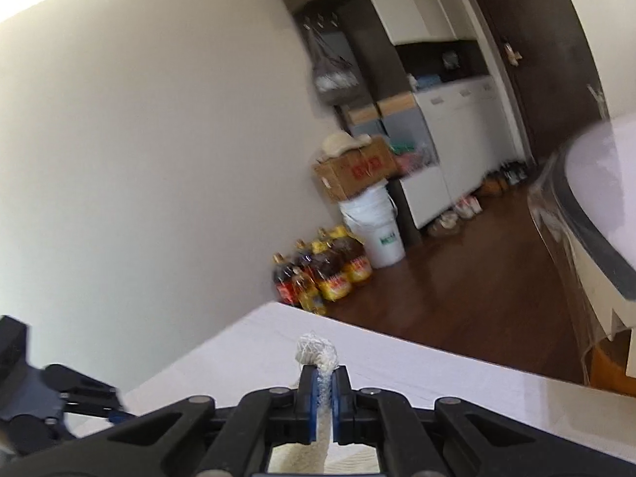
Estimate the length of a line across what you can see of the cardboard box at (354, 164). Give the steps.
Physical size ~ 22.5 cm
Edges: (348, 151), (365, 188)
Apparent size = sqrt((365 - 348)**2 + (188 - 151)**2) = 41 px
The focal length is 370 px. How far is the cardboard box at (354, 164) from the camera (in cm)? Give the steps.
Depth = focal length * physical size / apparent size = 370 * 22.5 / 41 = 203.0 cm
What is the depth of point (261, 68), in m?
1.831
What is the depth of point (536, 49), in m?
2.076
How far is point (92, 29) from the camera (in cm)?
127.2
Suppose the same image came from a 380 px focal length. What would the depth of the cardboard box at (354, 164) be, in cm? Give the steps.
Depth = focal length * physical size / apparent size = 380 * 22.5 / 41 = 208.5 cm
